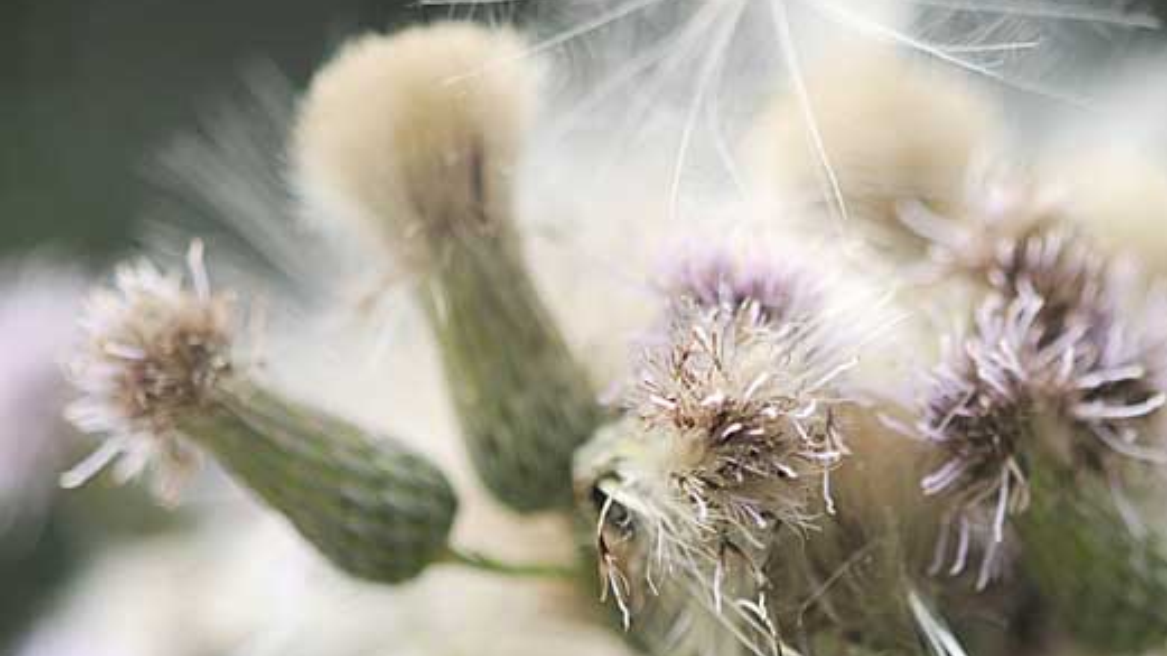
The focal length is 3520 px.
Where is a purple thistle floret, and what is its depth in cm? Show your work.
Location: (1042, 390)
Opposite edges: (939, 569), (1123, 269)
Apparent size = sqrt((1123 - 939)^2 + (569 - 269)^2) = 352 px
True size: about 1.5 cm
Depth = focal length * true size / apparent size = 3520 * 1.5 / 352 = 15.0 cm
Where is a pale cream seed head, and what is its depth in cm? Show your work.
Location: (415, 135)
Opposite edges: (321, 218), (520, 41)
Apparent size = sqrt((520 - 321)^2 + (218 - 41)^2) = 266 px
True size: about 1.2 cm
Depth = focal length * true size / apparent size = 3520 * 1.2 / 266 = 15.9 cm
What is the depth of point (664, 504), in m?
0.137
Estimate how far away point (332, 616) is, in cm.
18.3
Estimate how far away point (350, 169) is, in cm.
15.4
